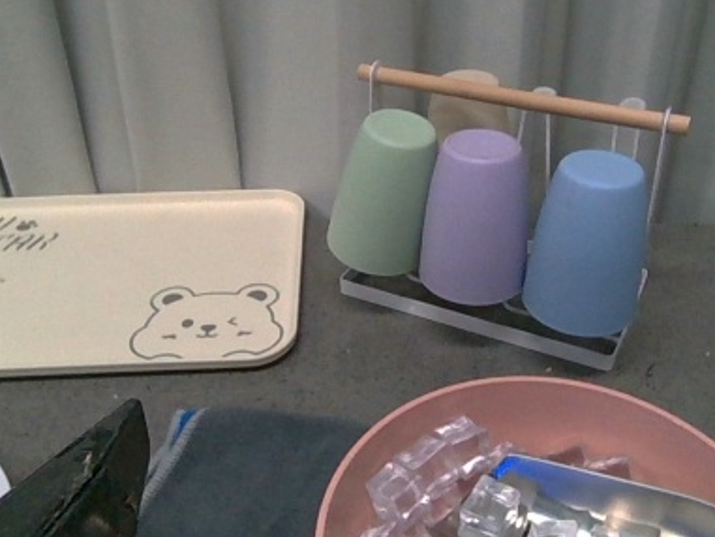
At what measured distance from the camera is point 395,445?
1.205ft

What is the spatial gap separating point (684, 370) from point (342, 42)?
1.268 ft

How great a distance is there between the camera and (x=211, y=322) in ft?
1.969

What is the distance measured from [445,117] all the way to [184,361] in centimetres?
27.5

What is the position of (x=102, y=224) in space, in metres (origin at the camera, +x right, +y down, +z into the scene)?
(-0.249, -0.043, 0.734)

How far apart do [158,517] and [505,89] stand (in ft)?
1.233

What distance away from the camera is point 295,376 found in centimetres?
54.9

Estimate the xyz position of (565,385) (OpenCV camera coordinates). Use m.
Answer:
(0.107, 0.060, 0.381)

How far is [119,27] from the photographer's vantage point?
2.156 ft

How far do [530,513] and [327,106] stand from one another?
45.1 centimetres

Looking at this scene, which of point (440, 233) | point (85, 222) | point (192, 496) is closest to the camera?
point (192, 496)

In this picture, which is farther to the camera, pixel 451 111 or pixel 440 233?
pixel 451 111

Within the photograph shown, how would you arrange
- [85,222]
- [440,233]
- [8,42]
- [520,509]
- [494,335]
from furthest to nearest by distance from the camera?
[85,222] > [8,42] > [494,335] > [440,233] > [520,509]

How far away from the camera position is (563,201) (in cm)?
46.6

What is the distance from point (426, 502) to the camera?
36.0 cm

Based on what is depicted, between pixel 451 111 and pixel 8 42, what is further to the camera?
pixel 8 42

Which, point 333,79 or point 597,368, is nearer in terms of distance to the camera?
point 597,368

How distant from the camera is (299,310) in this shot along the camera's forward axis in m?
0.617

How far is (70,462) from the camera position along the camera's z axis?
0.085m

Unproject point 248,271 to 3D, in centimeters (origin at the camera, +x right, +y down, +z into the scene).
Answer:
(-9.5, 0.2, 65.9)

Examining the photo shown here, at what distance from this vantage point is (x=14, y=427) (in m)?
0.514

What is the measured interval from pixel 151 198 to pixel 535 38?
0.406 meters

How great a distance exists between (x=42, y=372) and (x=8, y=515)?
51.6 centimetres
